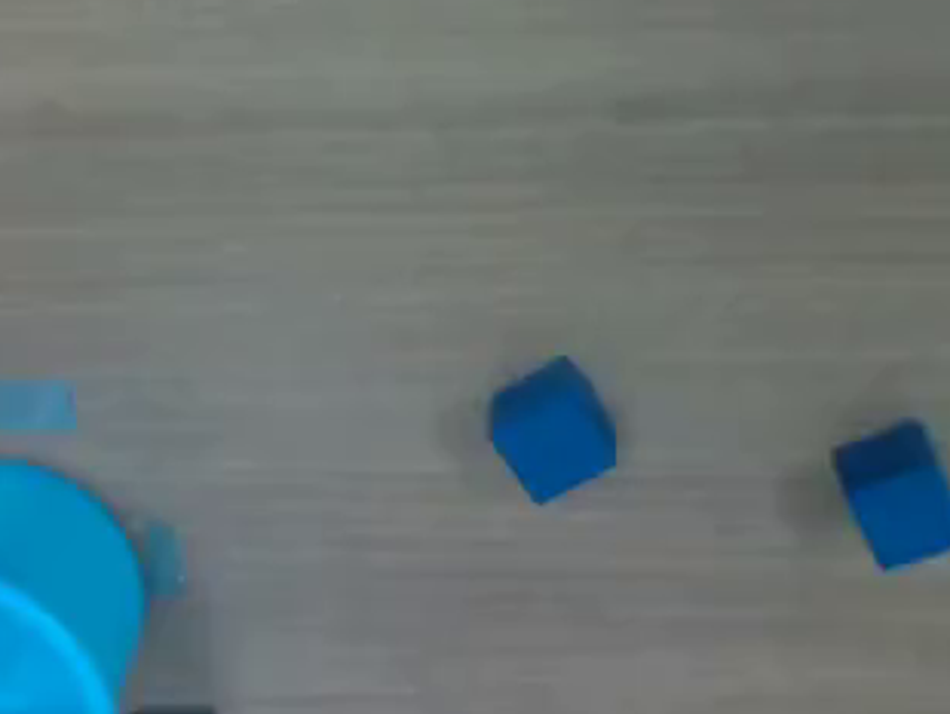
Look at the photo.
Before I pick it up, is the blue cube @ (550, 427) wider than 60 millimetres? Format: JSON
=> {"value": false}
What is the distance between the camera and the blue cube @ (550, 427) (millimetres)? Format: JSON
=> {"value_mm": 497}
